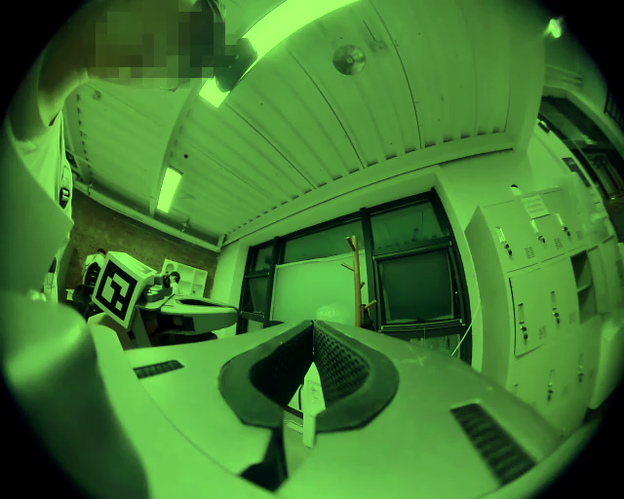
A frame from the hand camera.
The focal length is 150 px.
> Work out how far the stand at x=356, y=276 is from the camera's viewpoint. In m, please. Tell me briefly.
It's roughly 0.76 metres from the lens.
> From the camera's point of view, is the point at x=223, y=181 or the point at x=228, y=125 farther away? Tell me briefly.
The point at x=223, y=181.
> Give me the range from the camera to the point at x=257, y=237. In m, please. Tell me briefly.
Depth: 2.96 metres.
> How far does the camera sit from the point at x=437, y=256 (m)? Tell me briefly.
The depth is 1.32 metres.
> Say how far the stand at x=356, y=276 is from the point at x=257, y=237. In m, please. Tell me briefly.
About 2.63 metres apart.
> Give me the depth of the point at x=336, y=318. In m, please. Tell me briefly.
I'd say 1.09 metres.
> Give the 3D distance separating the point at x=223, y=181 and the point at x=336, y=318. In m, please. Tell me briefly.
Looks like 2.31 metres.
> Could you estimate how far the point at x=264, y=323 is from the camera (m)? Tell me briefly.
The point at x=264, y=323 sits about 2.35 metres away.
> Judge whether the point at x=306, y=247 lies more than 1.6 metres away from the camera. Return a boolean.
True
